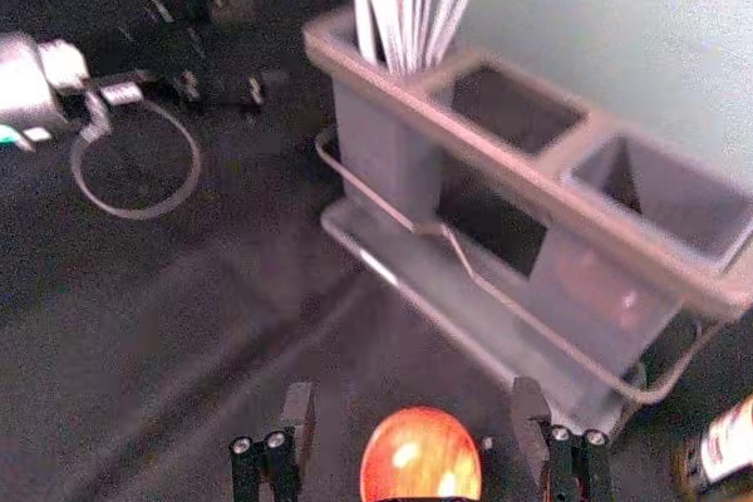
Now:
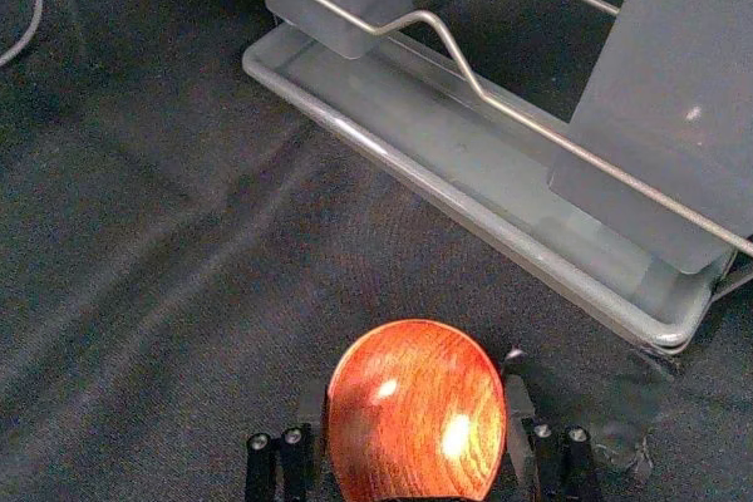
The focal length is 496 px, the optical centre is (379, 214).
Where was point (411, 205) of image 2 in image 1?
[425, 330]
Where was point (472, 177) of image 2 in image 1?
[469, 316]
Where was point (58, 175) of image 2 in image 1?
[190, 284]
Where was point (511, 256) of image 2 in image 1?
[491, 374]
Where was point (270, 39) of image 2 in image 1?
[342, 208]
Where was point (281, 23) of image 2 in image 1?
[351, 199]
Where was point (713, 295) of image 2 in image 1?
[622, 414]
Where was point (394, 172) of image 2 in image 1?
[417, 307]
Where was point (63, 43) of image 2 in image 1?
[199, 192]
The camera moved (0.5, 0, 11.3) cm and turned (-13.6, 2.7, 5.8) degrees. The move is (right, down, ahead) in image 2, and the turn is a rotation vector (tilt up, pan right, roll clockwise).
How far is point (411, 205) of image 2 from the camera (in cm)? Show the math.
Match in image 1: (425, 330)
Lens distortion: small
With the camera's turn undone = (425, 330) rotated by (13.6, -2.7, -5.8) degrees = (406, 206)
Parallax in x = 406 - 411 = -5 px, too small to triangulate
Estimated depth ≈ 22.5 cm
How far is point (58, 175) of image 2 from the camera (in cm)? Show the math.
Match in image 1: (190, 284)
Lens distortion: small
With the camera's turn undone = (190, 284) rotated by (13.6, -2.7, -5.8) degrees = (167, 186)
Parallax in x = 167 - 58 = 109 px
Pixels from centre = 167 - 379 = -212 px
Depth = (focal length * move right - pixels from centre * move ahead) / parallax = (496 * 0.5 - (-212) * 11.3) / 109 = (248 - (-2395.6)) / 109 = 2643.6 / 109 = 24.3 cm
